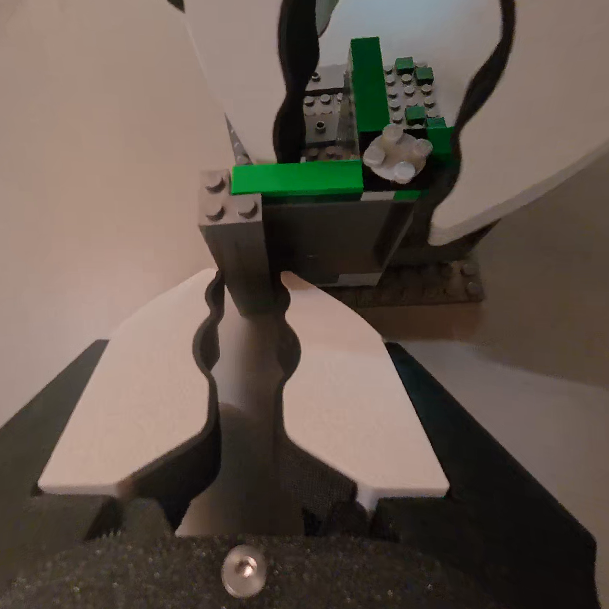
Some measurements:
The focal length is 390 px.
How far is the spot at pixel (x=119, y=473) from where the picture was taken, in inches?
That's 2.4 inches.
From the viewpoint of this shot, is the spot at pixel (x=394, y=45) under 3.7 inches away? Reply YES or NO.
NO.
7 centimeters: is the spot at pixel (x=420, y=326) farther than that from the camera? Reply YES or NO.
YES.
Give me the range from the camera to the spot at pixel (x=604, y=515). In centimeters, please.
Estimated at 14.1 centimeters.
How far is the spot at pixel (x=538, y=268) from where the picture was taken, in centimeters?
Looks like 17.2 centimeters.
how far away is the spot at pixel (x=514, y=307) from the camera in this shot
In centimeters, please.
About 16.6 centimeters.
